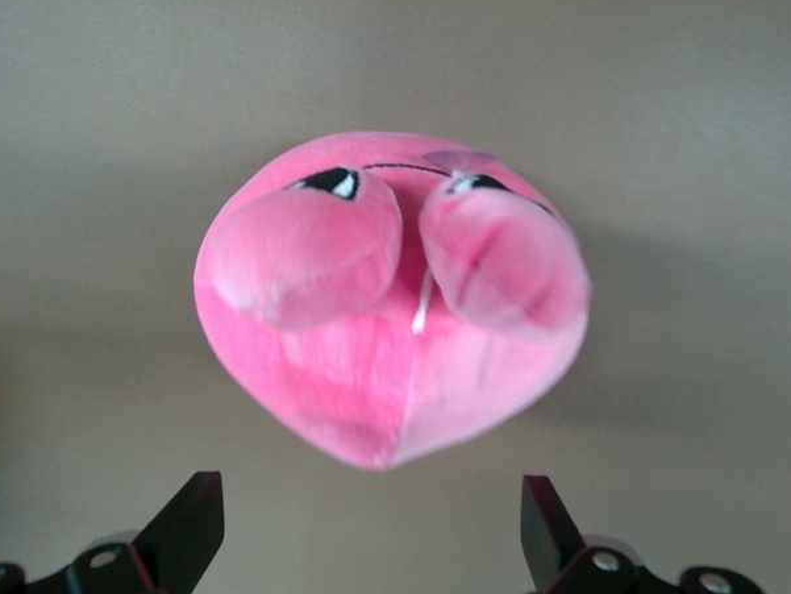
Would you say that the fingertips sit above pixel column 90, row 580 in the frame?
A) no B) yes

B

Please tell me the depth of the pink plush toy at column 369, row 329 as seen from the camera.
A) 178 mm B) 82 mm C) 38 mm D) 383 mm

A

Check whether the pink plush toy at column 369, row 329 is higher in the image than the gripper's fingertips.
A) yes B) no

A

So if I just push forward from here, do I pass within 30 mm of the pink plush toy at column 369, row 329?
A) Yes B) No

B

